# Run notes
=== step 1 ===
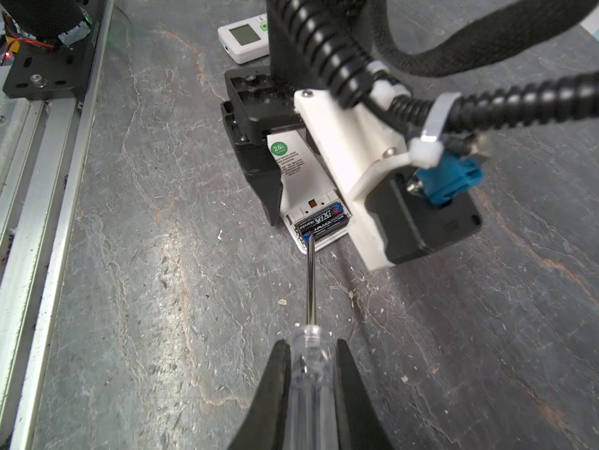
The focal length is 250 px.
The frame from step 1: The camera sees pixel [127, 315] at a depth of 19 centimetres.
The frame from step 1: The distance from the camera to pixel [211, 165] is 25 centimetres.
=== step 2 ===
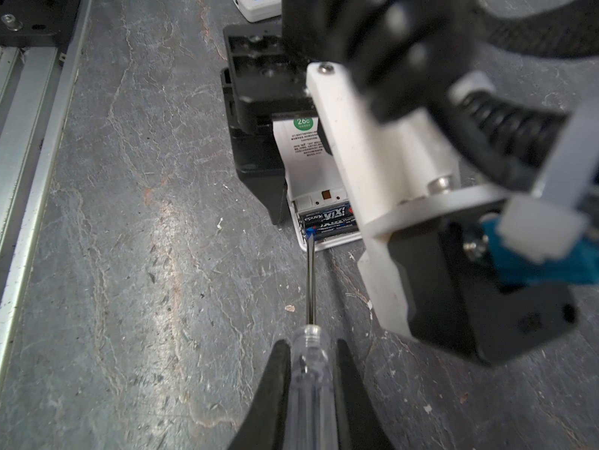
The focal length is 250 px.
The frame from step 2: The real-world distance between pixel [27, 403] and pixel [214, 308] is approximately 10 centimetres.
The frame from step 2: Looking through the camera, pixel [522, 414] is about 16 centimetres away.
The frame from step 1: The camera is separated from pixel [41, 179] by 24 centimetres.
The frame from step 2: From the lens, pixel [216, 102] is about 22 centimetres away.
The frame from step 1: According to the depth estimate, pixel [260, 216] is 23 centimetres from the camera.
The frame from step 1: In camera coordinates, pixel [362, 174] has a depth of 10 centimetres.
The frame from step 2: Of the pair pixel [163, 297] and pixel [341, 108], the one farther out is pixel [163, 297].
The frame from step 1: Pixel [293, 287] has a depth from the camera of 20 centimetres.
